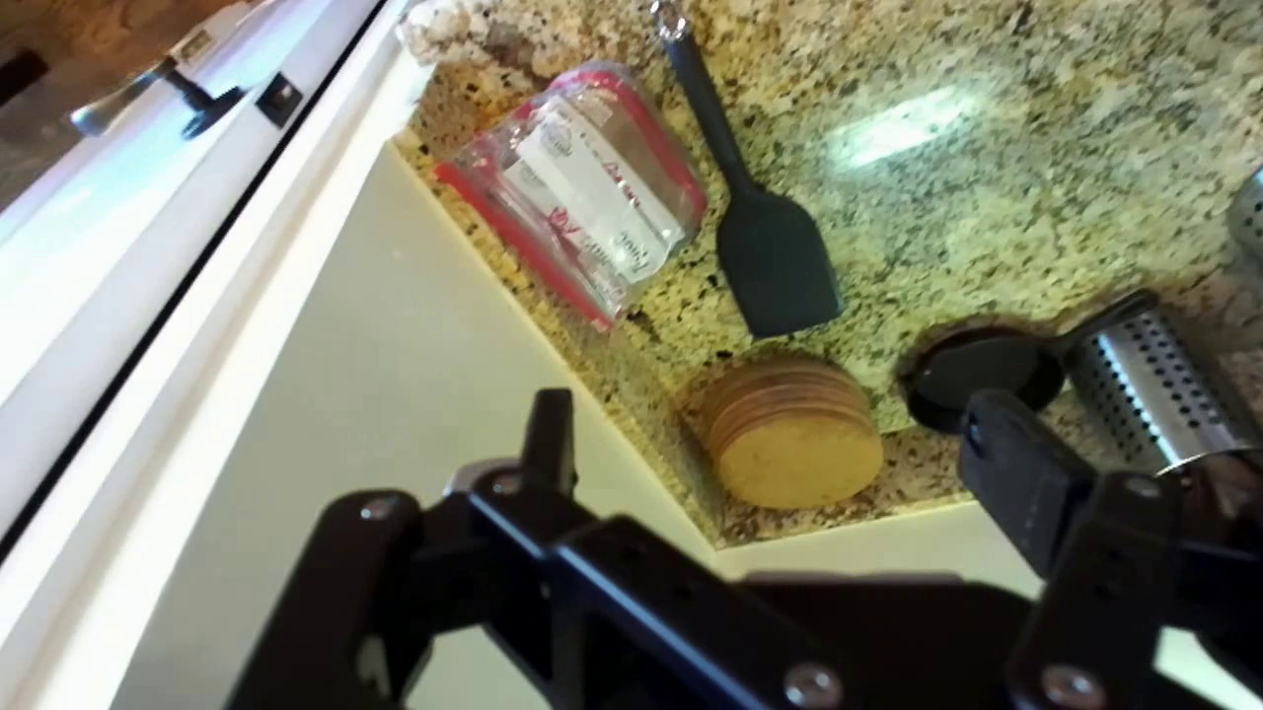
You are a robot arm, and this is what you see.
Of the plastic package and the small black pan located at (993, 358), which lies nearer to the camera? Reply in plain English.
It looks like the plastic package is nearer.
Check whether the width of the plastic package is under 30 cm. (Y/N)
Y
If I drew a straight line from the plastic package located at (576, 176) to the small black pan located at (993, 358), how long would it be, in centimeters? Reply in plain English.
Just about 48.1 cm.
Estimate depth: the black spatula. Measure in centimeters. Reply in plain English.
65.8 cm, roughly.
